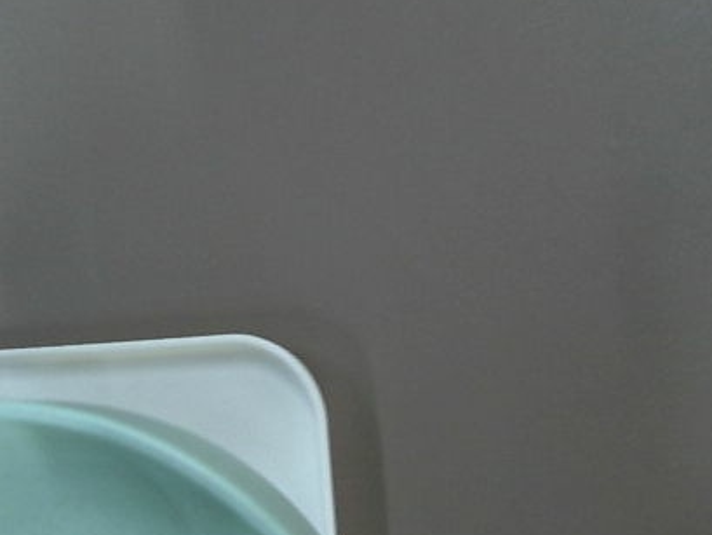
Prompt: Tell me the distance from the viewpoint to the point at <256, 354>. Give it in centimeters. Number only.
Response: 30.4

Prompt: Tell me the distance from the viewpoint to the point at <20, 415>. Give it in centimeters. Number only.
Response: 17.7

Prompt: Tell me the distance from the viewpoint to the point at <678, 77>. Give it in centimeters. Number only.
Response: 27.1

